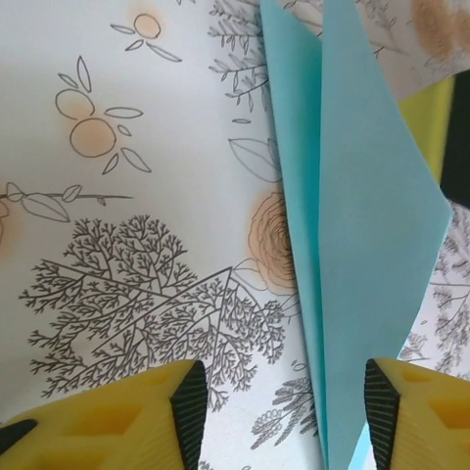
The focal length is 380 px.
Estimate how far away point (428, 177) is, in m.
0.12
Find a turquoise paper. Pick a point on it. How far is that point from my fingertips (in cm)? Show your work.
Where the fingertips would meet: pixel (285, 375), depth: about 9.4 cm
Turquoise paper: pixel (369, 212), depth: about 13.5 cm
Forward = object depth - fingertip depth = 13.5 - 9.4 = 4.1 cm
Right of the fingertips: about 3.0 cm
Down from the fingertips: about -4.2 cm
Distance = sqrt(forward^2 + right^2 + down^2) = sqrt(4.1^2 + 3.0^2 + (-4.2)^2) = 6.6 cm
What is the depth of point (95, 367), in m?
0.11
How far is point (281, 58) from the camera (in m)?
0.15
